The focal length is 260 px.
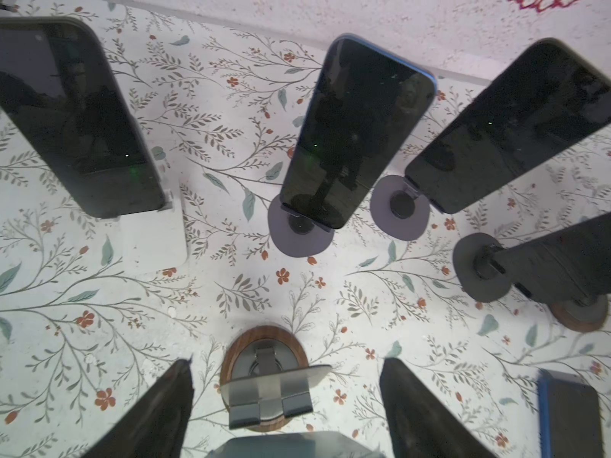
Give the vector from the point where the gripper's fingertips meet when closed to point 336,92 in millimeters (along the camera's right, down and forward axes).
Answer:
(24, -134, 74)

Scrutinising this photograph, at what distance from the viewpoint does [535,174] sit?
386 mm

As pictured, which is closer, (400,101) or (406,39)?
(400,101)

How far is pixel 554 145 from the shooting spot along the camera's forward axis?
203 mm

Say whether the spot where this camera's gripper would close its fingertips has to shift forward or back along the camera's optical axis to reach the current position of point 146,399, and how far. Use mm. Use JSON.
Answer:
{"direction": "back", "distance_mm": 26}

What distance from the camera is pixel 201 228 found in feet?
0.950

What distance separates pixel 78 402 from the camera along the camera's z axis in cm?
23.4

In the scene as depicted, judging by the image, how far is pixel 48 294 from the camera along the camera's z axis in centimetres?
24.9

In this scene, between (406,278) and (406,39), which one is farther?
(406,39)

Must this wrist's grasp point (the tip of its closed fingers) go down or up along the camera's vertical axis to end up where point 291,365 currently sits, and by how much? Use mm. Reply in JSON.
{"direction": "down", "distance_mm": 85}

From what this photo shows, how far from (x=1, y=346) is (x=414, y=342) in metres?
0.423

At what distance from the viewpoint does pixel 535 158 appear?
0.704ft

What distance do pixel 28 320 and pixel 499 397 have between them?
1.663ft

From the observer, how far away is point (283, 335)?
0.277 meters

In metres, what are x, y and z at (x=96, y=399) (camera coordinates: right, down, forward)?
(-0.201, 0.154, 0.237)

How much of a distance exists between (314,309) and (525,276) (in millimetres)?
224

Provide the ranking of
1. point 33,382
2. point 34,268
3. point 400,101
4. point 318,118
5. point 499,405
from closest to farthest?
1. point 400,101
2. point 318,118
3. point 33,382
4. point 34,268
5. point 499,405

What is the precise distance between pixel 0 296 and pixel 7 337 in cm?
4.0

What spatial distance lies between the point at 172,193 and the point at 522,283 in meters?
0.396

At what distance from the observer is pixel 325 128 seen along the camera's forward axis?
18.8cm

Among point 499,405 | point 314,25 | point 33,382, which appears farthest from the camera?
point 314,25

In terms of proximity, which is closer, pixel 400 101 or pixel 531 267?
pixel 400 101

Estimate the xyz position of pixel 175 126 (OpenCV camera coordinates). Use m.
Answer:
(-0.164, -0.120, 0.313)

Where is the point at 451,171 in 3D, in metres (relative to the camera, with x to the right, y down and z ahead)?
(0.143, -0.053, 0.259)

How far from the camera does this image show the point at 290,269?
0.296 meters

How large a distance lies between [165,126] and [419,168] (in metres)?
0.304

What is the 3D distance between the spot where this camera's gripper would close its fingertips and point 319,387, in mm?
209
